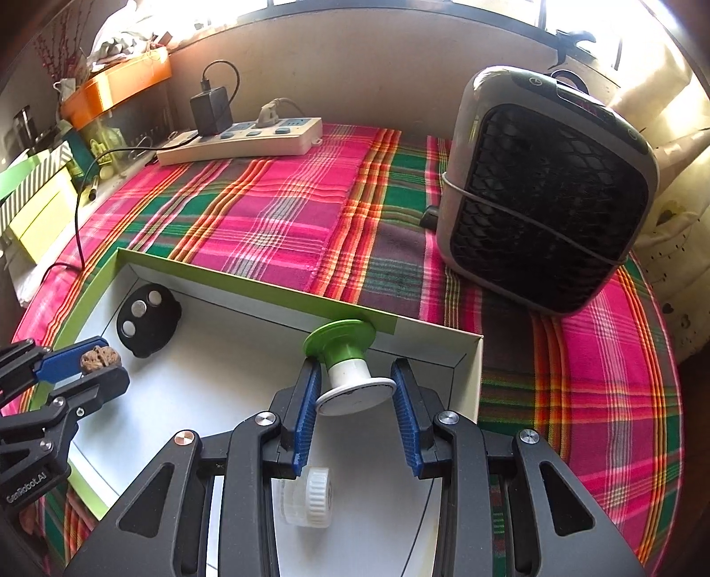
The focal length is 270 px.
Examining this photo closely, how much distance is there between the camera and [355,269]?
17.3 centimetres

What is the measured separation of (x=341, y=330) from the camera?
0.112 m

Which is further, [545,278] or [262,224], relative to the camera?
[262,224]

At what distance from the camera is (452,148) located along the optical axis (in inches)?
4.83

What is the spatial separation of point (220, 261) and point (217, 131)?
0.239 meters

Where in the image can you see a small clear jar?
(306, 497)

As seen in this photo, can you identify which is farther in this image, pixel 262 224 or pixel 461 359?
pixel 262 224

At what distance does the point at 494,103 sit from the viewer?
84mm

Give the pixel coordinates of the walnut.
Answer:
(100, 357)

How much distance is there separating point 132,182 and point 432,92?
0.474m

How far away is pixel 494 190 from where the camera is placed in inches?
4.36

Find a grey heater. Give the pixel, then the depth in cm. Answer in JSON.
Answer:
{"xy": [546, 195], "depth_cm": 9.6}

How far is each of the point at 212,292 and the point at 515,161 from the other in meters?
0.169

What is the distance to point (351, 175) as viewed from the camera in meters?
0.247

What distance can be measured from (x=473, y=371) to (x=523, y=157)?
0.315ft

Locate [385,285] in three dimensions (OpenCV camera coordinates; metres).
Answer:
(0.020, -0.007, 0.166)

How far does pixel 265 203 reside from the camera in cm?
21.9

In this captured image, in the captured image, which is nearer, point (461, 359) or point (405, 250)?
point (461, 359)

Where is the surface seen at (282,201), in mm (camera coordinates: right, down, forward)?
(-61, -83, 219)

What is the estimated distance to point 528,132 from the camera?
83 millimetres
